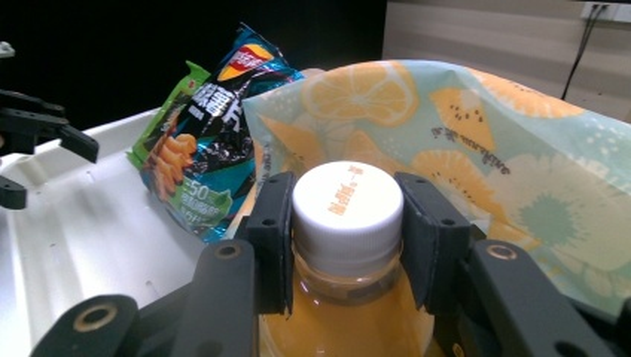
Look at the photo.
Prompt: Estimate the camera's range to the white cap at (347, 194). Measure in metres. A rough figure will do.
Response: I'd estimate 0.09 metres.

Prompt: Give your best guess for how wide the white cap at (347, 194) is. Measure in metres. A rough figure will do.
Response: roughly 0.03 metres

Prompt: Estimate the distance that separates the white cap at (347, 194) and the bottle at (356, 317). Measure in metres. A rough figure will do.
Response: Close to 0.03 metres.

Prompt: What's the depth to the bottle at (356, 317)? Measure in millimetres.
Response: Maybe 90 millimetres.

